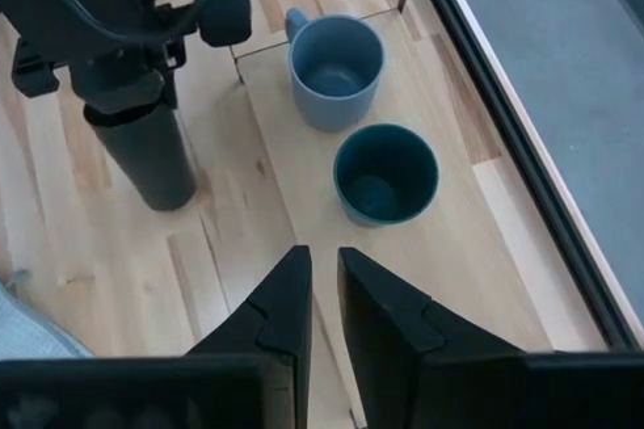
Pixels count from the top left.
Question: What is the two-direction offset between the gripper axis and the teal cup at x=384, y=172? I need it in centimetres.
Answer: right 8.0 / down 7.7

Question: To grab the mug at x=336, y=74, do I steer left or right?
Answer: right

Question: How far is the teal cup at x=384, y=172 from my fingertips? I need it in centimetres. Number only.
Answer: 33.1

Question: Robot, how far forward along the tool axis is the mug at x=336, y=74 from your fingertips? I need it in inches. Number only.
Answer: 15.4

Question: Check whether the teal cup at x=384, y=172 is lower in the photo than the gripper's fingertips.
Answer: no

